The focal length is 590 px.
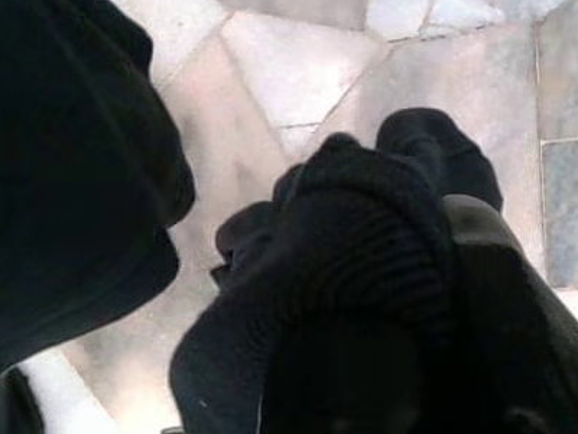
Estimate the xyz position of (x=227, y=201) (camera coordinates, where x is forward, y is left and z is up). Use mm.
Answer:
(651, 67, 17)

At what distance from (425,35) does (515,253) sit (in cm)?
62.3

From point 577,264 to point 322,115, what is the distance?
327mm

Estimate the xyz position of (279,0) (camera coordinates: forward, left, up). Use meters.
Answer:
(0.651, 0.010, 0.241)

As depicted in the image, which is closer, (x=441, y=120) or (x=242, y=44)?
(x=441, y=120)

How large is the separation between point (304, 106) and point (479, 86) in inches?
7.69

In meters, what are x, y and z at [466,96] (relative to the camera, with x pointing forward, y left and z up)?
(0.638, -0.197, 0.134)

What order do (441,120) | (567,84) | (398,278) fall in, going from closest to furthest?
(398,278) < (441,120) < (567,84)

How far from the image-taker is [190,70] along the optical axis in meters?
0.655

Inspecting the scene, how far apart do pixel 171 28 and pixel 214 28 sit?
0.159ft

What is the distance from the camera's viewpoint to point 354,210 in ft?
0.202

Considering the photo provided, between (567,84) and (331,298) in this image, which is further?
(567,84)

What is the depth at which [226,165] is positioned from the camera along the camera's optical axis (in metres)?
0.652

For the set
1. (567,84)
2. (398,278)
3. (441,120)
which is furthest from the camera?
(567,84)

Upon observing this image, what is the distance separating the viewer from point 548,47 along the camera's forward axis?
2.088ft

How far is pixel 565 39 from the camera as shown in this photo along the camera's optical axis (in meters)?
0.636

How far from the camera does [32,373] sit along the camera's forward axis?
2.124 ft

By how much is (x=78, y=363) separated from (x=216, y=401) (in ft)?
2.074

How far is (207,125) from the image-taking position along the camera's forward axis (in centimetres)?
65.3

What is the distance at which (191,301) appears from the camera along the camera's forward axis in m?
0.649

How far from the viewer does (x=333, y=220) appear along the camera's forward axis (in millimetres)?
61

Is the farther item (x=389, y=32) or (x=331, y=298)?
(x=389, y=32)

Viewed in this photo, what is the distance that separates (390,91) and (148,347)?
0.388 metres
